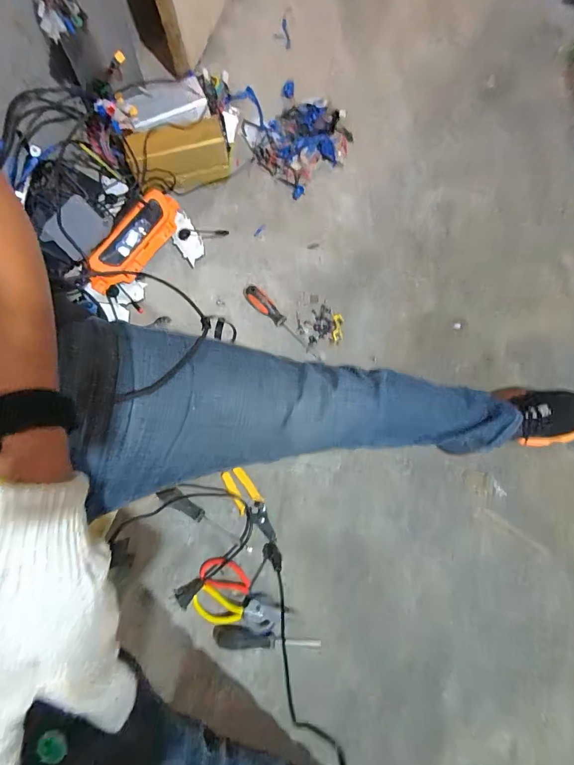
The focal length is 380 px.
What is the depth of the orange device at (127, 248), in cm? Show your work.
Edges: (173, 198), (92, 288)
True size parallel to the image plane ≈ 25.6 cm
Size in pixels = sqrt((173 - 92)^2 + (288 - 198)^2) = 121 px
Distance from the camera = focal length * true size / size in pixels = 380 * 25.6 / 121 = 80.4 cm
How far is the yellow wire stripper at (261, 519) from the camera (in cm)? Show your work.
Edges: (231, 470), (274, 543)
True size parallel to the image plane ≈ 16.6 cm
Size in pixels = sqrt((274 - 231)^2 + (543 - 470)^2) = 85 px
Distance from the camera = focal length * true size / size in pixels = 380 * 16.6 / 85 = 74.2 cm
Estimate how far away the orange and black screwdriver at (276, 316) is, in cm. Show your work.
Edges: (246, 287), (307, 348)
True size parallel to the image plane ≈ 19.0 cm
Size in pixels = sqrt((307 - 246)^2 + (348 - 287)^2) = 86 px
Distance from the camera = focal length * true size / size in pixels = 380 * 19.0 / 86 = 84.0 cm
